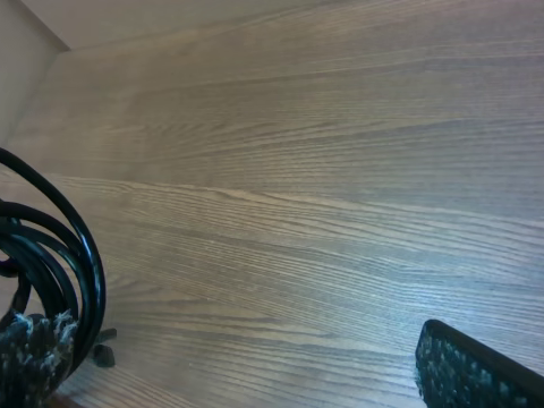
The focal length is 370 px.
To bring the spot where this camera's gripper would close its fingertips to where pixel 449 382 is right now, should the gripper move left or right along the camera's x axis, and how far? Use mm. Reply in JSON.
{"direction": "right", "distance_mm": 48}

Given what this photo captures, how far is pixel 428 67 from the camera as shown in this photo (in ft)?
1.71

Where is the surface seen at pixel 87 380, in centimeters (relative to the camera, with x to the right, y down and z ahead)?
(-26.2, 25.1, 50.0)

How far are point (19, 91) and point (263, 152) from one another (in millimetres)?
775

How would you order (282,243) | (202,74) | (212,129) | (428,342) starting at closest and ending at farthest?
(428,342)
(282,243)
(212,129)
(202,74)

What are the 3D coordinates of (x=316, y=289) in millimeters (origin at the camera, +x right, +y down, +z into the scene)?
(52, 102, 443)

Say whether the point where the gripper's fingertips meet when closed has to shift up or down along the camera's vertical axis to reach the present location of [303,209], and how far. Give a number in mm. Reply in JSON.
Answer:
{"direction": "up", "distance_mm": 28}

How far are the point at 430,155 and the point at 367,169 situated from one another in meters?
0.07

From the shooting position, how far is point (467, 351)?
7.8 cm

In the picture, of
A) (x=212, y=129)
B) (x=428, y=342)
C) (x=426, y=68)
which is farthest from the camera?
(x=212, y=129)

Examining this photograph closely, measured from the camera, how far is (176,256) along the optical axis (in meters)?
0.54

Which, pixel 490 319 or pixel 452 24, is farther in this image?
pixel 452 24

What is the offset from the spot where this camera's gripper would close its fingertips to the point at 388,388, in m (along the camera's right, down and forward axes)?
(0.123, 0.149, 0.282)

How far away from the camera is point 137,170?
0.65m

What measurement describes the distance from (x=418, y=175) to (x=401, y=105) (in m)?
0.11

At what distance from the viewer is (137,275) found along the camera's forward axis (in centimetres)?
54.7

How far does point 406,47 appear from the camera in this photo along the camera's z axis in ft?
1.81

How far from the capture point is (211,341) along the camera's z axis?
461 millimetres

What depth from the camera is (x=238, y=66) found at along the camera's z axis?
2.199ft

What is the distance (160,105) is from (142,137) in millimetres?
75

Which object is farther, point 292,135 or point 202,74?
point 202,74

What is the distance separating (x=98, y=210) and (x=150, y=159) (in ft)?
0.44

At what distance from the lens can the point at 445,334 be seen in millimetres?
86

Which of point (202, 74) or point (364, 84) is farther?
point (202, 74)

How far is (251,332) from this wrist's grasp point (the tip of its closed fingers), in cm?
37.4

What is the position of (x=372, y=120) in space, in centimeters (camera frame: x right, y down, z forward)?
(13.6, -11.5, 51.8)

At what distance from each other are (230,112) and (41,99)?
2.014 feet
